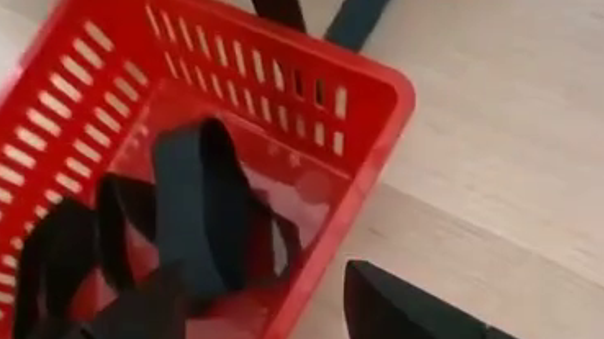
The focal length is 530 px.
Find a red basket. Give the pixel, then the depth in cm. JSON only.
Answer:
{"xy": [45, 162], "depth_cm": 17.2}

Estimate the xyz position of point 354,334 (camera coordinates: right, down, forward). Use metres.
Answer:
(0.010, 0.031, 0.101)

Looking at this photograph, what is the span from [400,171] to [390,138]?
60 millimetres

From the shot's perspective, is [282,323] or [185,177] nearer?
[282,323]

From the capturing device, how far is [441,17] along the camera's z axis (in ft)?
0.685

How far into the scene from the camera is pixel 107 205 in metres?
0.175

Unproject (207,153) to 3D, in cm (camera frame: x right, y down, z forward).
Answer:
(-2.8, -0.5, 15.2)

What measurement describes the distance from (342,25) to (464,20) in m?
0.043

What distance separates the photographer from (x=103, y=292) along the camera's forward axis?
182mm

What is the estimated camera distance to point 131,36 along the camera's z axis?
0.180 metres

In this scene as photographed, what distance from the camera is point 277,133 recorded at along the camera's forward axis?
194 mm

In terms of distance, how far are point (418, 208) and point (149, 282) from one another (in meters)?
0.120

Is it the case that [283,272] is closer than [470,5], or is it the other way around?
[283,272]

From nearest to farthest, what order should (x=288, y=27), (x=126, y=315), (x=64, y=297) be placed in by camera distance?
(x=126, y=315), (x=288, y=27), (x=64, y=297)

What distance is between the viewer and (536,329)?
0.174 m

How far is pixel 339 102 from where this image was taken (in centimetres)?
15.7

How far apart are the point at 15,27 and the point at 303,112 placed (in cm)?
15.3

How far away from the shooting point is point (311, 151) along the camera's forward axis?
19.1 cm
